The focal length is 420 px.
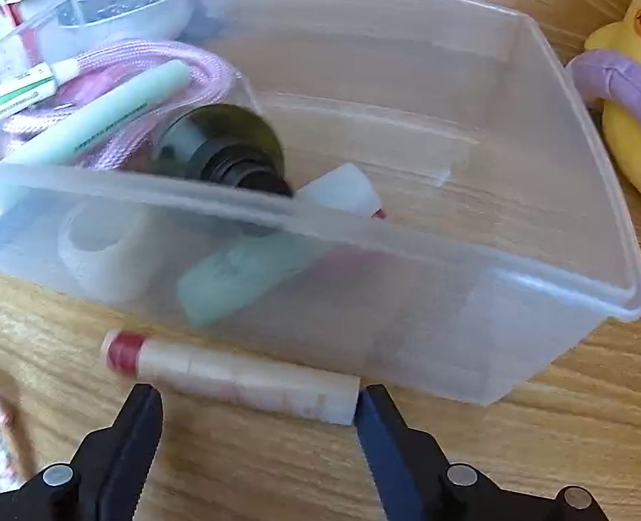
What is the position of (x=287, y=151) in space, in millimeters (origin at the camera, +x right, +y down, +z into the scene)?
(-15, -53, 195)

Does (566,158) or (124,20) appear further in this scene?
(124,20)

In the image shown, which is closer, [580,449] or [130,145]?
[580,449]

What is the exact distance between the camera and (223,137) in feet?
0.35

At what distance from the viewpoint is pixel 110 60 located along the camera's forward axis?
16.9 centimetres

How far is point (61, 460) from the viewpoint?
0.11 meters

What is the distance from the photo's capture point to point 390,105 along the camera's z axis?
21.4cm

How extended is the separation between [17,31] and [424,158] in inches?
8.74

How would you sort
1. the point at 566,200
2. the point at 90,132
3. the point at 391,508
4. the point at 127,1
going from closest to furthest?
1. the point at 391,508
2. the point at 566,200
3. the point at 90,132
4. the point at 127,1

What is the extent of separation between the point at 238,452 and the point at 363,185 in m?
0.09

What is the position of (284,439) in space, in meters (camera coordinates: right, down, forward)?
(-0.010, 0.054, 0.117)

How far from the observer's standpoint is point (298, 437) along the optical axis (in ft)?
0.39

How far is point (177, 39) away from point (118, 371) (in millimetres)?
185

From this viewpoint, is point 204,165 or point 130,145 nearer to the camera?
point 204,165

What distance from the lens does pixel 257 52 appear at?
0.21m

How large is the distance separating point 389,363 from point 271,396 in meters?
0.04

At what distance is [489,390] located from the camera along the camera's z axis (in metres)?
0.12

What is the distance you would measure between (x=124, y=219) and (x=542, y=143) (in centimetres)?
13.7

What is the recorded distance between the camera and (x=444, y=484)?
0.07 meters

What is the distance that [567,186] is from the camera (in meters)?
0.11

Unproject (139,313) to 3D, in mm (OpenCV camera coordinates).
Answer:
(-66, 19, 141)

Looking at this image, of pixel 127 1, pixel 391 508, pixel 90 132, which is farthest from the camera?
pixel 127 1
